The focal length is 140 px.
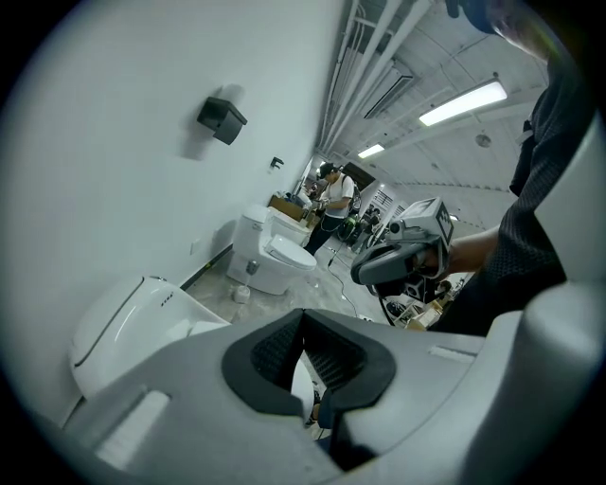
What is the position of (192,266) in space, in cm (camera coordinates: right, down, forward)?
(-76.2, 18.6, 85.3)

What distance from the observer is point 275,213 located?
1893mm

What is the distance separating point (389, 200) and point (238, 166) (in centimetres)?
541.2

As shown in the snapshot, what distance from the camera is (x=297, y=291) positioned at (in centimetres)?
151.6

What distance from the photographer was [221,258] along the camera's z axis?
133.9cm

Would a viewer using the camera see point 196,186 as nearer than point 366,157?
Yes

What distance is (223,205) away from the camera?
93.8 centimetres

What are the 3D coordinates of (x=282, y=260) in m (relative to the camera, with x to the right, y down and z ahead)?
(-0.149, 0.156, 1.112)

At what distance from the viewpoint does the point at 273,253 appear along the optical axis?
1.106 metres

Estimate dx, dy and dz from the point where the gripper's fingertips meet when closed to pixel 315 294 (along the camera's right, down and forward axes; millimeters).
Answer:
(161, 588, 1520)

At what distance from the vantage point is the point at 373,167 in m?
4.095

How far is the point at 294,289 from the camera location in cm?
152.7

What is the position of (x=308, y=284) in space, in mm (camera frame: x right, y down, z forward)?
(83, 554, 1732)

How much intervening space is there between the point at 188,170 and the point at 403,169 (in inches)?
181.80

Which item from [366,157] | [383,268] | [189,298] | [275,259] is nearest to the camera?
[383,268]

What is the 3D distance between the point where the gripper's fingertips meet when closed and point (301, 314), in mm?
11

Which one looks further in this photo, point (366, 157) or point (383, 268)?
point (366, 157)

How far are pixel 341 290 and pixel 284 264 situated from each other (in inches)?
49.80

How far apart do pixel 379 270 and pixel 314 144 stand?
4.590m

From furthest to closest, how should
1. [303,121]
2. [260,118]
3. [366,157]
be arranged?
[366,157]
[303,121]
[260,118]

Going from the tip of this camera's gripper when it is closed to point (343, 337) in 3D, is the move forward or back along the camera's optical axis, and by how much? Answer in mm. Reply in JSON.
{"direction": "back", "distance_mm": 46}

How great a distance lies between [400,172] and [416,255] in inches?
188.99

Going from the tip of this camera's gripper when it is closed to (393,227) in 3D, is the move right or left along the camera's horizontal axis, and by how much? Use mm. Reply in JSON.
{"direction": "right", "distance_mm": 149}

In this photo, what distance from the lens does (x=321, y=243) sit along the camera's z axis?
6.691 ft

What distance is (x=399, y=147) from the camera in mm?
2403

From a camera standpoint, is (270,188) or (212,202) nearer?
(212,202)

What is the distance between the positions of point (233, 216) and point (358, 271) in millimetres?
1270
